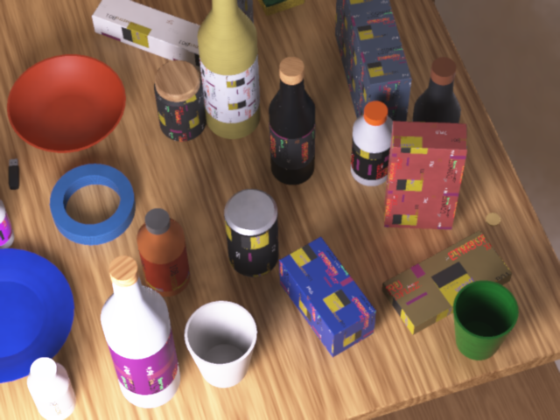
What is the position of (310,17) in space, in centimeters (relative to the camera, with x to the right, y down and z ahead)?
(4.4, -27.9, 200.4)

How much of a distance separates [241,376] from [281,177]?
0.967 ft

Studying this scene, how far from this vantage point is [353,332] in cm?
170.8

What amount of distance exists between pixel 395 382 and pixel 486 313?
0.476 ft

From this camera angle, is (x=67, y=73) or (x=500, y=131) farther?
(x=500, y=131)

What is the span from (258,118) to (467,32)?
0.74 metres

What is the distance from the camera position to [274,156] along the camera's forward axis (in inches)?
71.72

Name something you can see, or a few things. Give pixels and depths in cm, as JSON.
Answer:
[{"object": "cup", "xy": [483, 318], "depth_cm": 174.8}, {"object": "box", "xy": [148, 30], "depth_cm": 194.7}]

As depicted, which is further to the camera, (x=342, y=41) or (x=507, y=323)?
(x=342, y=41)

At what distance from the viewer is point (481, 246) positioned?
1785 mm

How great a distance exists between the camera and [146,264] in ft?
5.64

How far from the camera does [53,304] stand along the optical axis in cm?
176.7

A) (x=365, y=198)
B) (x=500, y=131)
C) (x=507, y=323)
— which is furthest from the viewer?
(x=500, y=131)

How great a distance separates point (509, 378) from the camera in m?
2.55

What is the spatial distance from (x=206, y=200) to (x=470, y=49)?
2.815 feet

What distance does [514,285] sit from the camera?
178.3 cm

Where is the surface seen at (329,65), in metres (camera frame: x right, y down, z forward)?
(0.070, -0.206, 1.962)

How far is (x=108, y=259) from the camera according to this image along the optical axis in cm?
181.0
